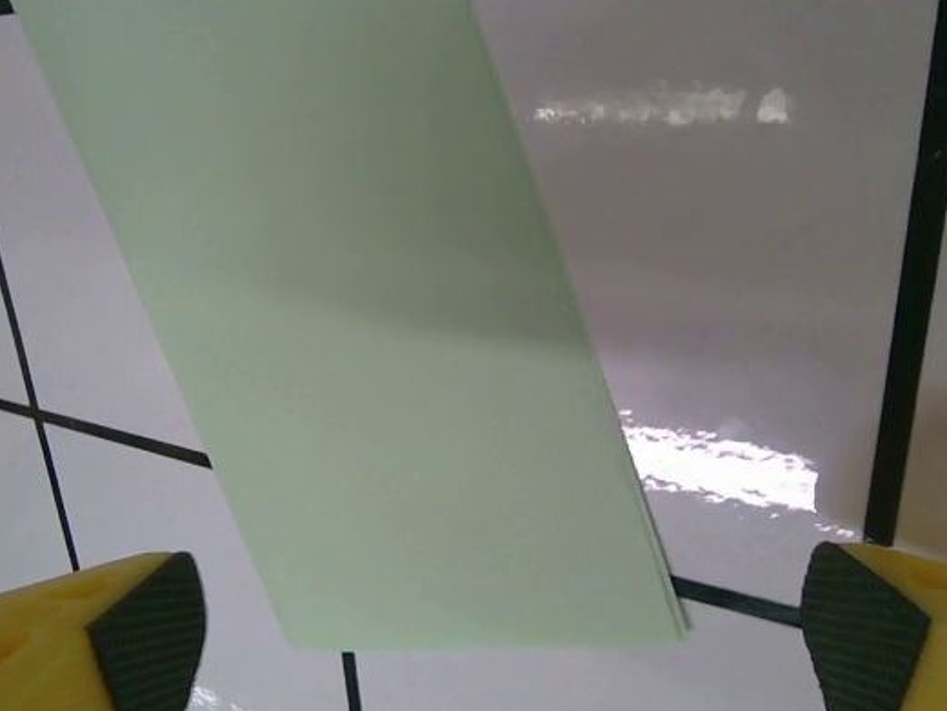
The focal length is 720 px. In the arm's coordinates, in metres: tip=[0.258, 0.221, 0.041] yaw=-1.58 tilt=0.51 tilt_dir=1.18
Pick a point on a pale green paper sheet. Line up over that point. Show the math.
Pale green paper sheet: pixel (259, 44)
Spot straight below the gripper: (588, 478)
Gap right in the picture ≈ -0.060 m
Gap up in the picture ≈ 0.071 m
Picture right, in the arm's axes = (cos(yaw), sin(yaw)) = (cos(-1.58), sin(-1.58)) = (-0.009, -1.000)
Picture up, in the arm's axes = (-sin(yaw), cos(yaw)) = (1.000, -0.009)
Move = gap right * picture right + gap up * picture up = -0.060 * (-0.009, -1.000) + 0.071 * (1.000, -0.009) = (0.072, 0.059) m
Goal = tip + move = (0.258, 0.221) + (0.072, 0.059) = (0.330, 0.280) m
Length of the move = sqrt(0.072^2 + 0.059^2) = 0.093 m
Lined up to begin with (within 0.02 m)? 0.093 >= 0.02, so no
